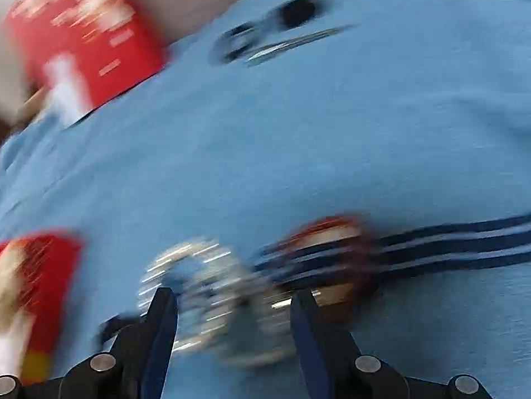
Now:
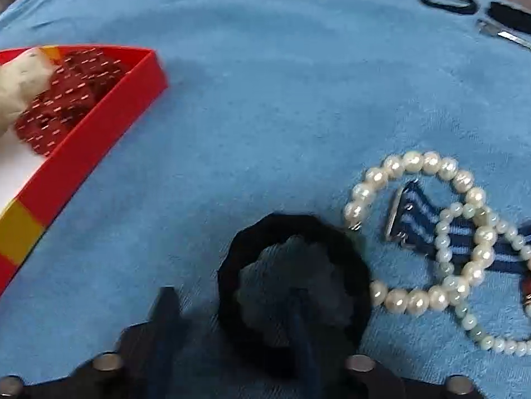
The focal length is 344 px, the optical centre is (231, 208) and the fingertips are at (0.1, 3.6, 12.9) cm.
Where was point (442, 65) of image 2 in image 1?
[221, 131]
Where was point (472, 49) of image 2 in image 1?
[245, 92]
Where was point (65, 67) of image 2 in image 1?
[29, 254]
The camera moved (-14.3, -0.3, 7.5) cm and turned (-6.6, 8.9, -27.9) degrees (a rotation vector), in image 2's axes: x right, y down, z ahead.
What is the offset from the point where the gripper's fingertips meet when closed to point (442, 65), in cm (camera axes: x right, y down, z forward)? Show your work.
In image 1: (221, 131)
Lens distortion: too large to triangulate
Depth ≈ 16.5 cm
Right of the camera ≈ 12.7 cm
Down from the camera ≈ -8.6 cm
From the fingertips = (right, down, depth) - fingertips = (12.7, -8.6, 16.5) - (0.1, 3.6, 12.9) = (12.6, -12.2, 3.6) cm
Between the fingers? no
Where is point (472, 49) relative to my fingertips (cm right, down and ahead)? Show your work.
In image 1: (245, 92)
Lens distortion: too large to triangulate
Depth ≈ 17.1 cm
Right of the camera ≈ 16.3 cm
Down from the camera ≈ -10.8 cm
From the fingertips = (right, down, depth) - fingertips = (16.3, -10.8, 17.1) - (0.1, 3.6, 12.9) = (16.2, -14.4, 4.2) cm
Between the fingers? no
